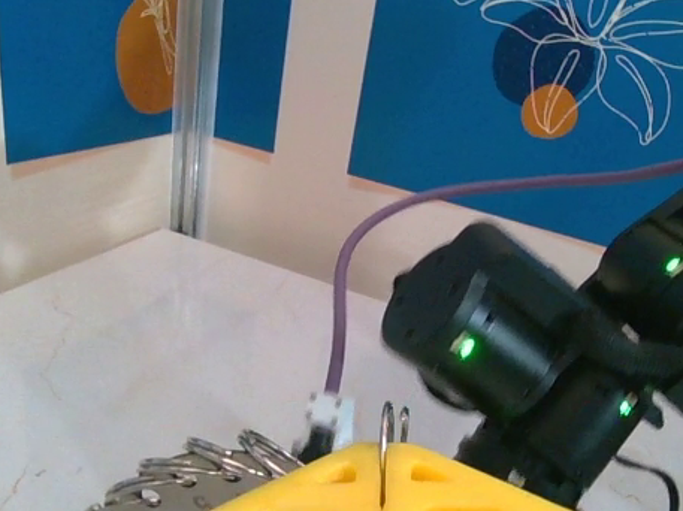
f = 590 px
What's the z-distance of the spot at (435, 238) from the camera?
75.1 centimetres.

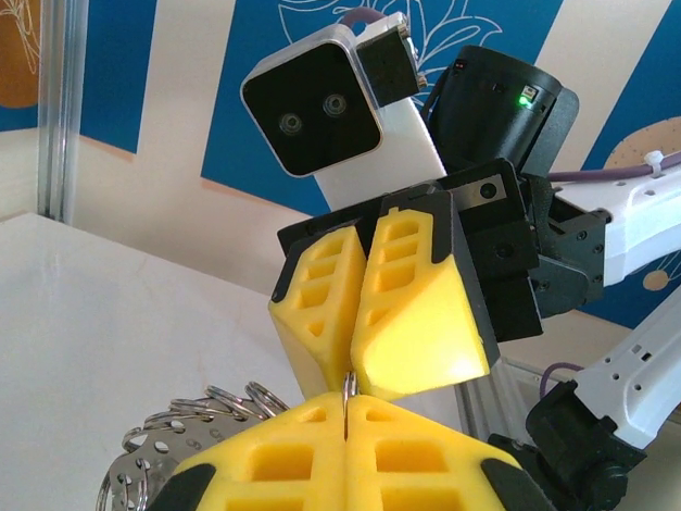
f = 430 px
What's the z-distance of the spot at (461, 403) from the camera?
58.5 centimetres.

